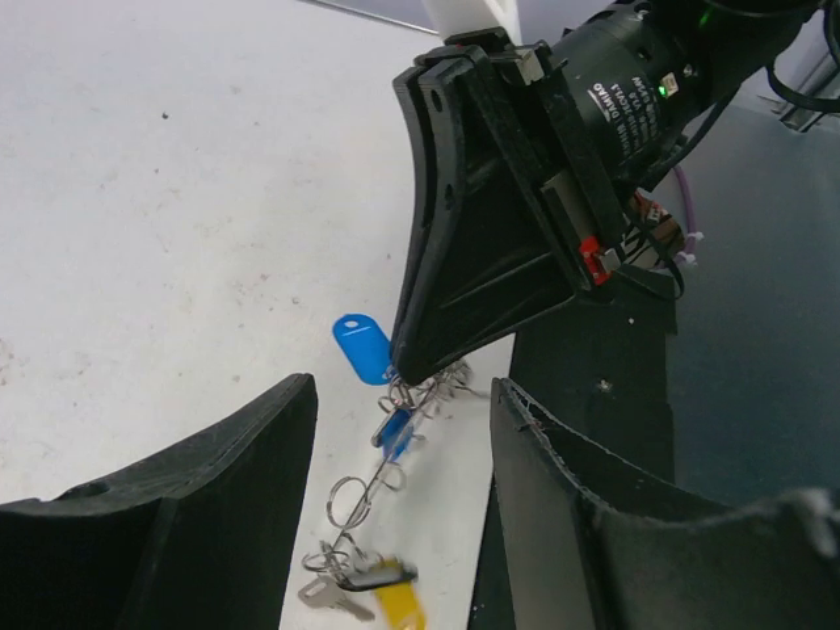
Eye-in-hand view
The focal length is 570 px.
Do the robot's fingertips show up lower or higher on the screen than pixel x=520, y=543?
Higher.
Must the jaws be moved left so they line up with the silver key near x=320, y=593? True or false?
True.
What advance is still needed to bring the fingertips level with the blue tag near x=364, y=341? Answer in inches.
2.8 in.
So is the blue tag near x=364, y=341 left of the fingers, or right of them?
Left.
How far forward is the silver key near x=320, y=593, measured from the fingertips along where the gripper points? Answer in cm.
0.7 cm.
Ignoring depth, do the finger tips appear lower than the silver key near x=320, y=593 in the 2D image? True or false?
False.
